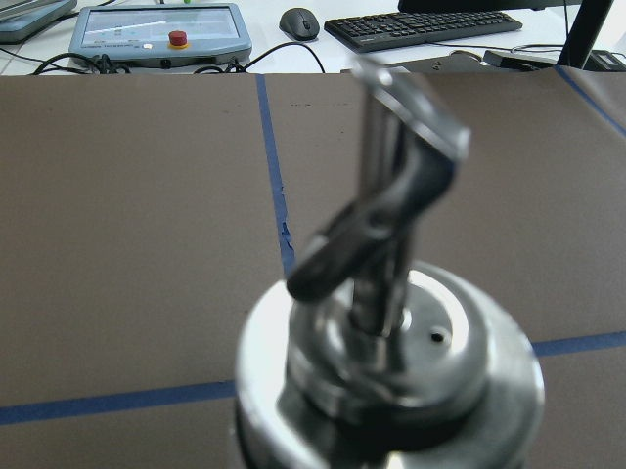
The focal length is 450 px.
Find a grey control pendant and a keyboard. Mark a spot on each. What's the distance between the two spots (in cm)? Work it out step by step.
Grey control pendant: at (156, 28), depth ≈ 81.3 cm
Keyboard: at (429, 28), depth ≈ 94.3 cm
Difference across the image ≈ 52.9 cm
Depth difference = 94.3 - 81.3 = 13.0 cm
Straight-line distance = √(difference across the image² + depth difference²) = √(52.9² + 13.0²) = 54.5 cm
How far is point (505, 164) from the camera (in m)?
0.445
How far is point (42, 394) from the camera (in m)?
0.246
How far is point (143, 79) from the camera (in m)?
0.515
